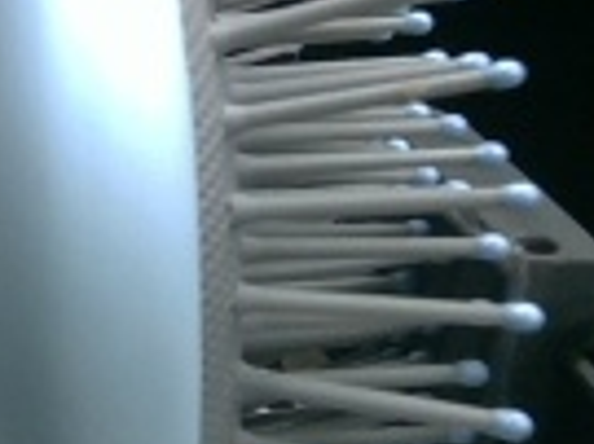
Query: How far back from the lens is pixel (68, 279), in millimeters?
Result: 66
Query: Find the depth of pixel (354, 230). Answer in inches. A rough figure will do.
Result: 4
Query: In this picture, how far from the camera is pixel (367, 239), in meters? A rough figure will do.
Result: 0.09
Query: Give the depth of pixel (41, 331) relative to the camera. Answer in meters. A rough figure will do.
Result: 0.07
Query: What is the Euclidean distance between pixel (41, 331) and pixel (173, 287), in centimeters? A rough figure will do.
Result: 1
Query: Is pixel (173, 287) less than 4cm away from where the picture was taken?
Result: nope
